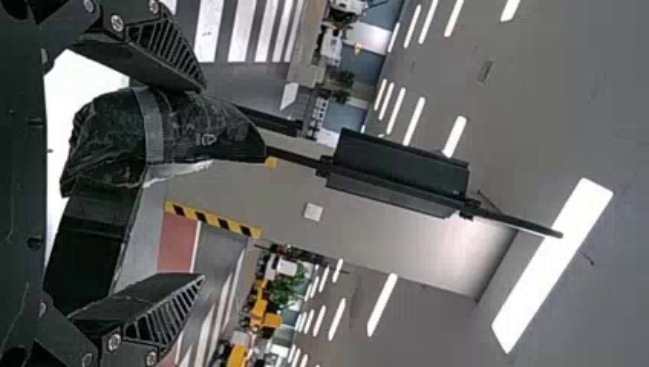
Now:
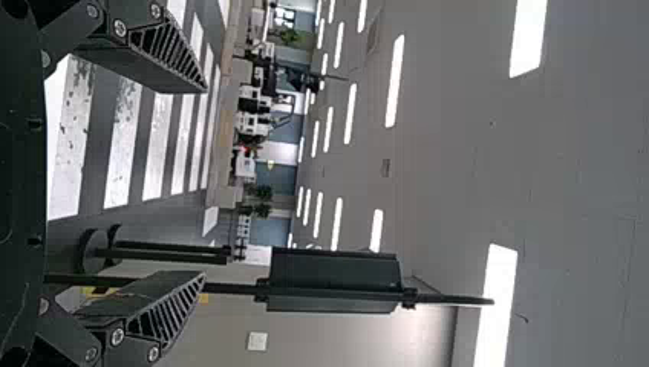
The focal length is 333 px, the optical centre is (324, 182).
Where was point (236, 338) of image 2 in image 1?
[294, 204]
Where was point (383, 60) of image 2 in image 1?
out of view
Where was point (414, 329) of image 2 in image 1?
[465, 239]
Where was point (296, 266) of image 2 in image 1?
[362, 152]
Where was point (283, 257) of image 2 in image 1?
[351, 141]
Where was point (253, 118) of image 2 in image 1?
out of view
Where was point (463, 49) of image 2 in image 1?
out of view
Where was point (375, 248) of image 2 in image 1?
[448, 154]
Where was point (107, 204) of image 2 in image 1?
[196, 58]
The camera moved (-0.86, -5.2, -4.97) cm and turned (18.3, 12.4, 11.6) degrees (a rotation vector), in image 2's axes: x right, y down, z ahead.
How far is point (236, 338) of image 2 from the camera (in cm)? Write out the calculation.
In image 1: (294, 204)
Lens distortion: small
Without the rotation = (294, 204) rotated by (-18.3, -12.4, -11.6) degrees = (230, 335)
Shift in x = 230 - 236 = -6 px, too small to triangulate
Depth ≈ 229.5 cm
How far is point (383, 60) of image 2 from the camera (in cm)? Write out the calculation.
In image 1: out of view, so can't triangulate
Depth ≈ 528.1 cm
